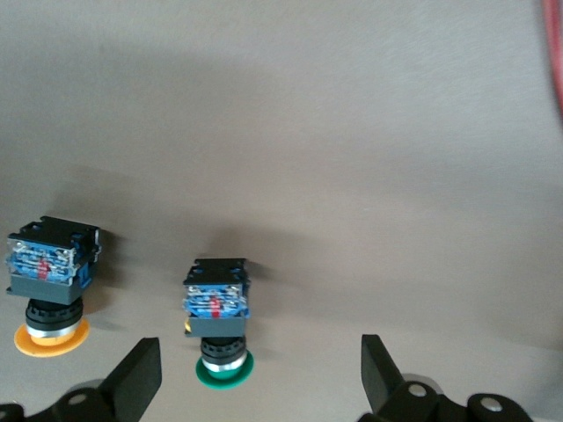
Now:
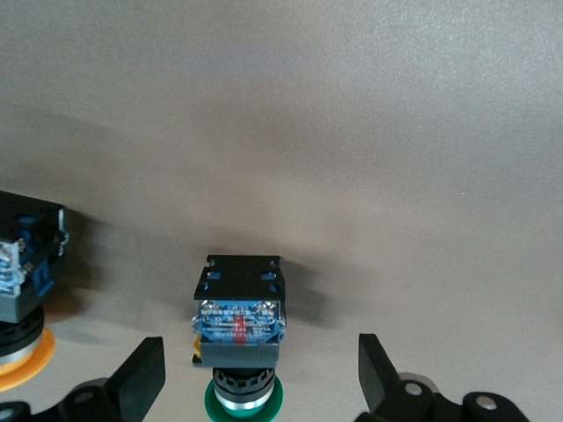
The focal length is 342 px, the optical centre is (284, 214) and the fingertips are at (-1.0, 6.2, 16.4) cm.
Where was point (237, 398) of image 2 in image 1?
[217, 361]
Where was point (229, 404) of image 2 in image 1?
[211, 367]
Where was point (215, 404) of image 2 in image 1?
[203, 370]
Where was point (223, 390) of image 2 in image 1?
[207, 356]
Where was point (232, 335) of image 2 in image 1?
[210, 311]
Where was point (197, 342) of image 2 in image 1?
[187, 318]
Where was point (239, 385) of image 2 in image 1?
[218, 350]
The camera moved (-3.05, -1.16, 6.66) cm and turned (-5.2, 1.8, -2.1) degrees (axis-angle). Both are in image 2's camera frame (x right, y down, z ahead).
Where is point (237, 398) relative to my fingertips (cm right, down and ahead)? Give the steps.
In image 1: (217, 361)
Lens distortion: small
Without the rotation = (217, 361) rotated by (5.2, -1.8, 2.1) degrees = (204, 324)
Disparity in y = 324 − 398 = -74 px
Pixels from centre = 324 − 214 = 110 px
Depth = (focal length × move down − pixels from centre × move ahead) ÷ disparity = (342 × (-1.16) − 110 × 6.66) ÷ (-74) = (-396.72 − 732.6) ÷ (-74) = -1129.32 ÷ (-74) = 15.3 cm
Right of the camera = (x − centre x) × depth ÷ focal length = (237 − 284) × 15.3 ÷ 342 = -2.1 cm
Down from the camera = (y − centre y) × depth ÷ focal length = (398 − 214) × 15.3 ÷ 342 = 8.2 cm
Offset = (right, down, depth) − fingertips = (-2.1, 8.2, 15.3) − (-1.0, 6.2, 16.4) = (-1.1, 2.0, -1.1) cm
Between the fingers? no
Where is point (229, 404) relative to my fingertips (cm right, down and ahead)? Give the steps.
In image 1: (211, 367)
Lens distortion: small
Without the rotation = (211, 367) rotated by (5.2, -1.8, 2.1) degrees = (198, 329)
Disparity in y = 329 − 404 = -75 px
Pixels from centre = 329 − 214 = 115 px
Depth = (focal length × move down − pixels from centre × move ahead) ÷ disparity = (342 × (-1.16) − 115 × 6.66) ÷ (-75) = (-396.72 − 765.9) ÷ (-75) = -1162.62 ÷ (-75) = 15.5 cm
Right of the camera = (x − centre x) × depth ÷ focal length = (229 − 284) × 15.5 ÷ 342 = -2.5 cm
Down from the camera = (y − centre y) × depth ÷ focal length = (404 − 214) × 15.5 ÷ 342 = 8.6 cm
Offset = (right, down, depth) − fingertips = (-2.5, 8.6, 15.5) − (-1.0, 6.2, 16.4) = (-1.5, 2.4, -0.9) cm
Between the fingers? no
